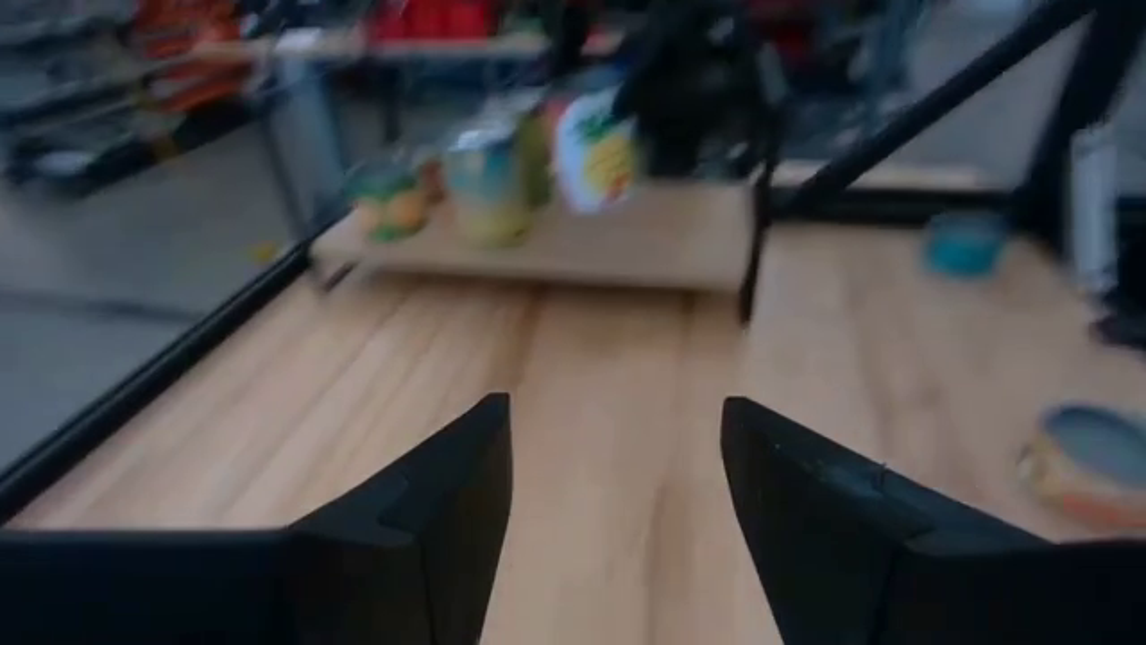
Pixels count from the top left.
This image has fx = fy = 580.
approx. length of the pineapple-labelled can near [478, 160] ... 10.4 cm
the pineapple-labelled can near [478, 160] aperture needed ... 6.4 cm
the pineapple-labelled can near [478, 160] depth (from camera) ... 46.5 cm
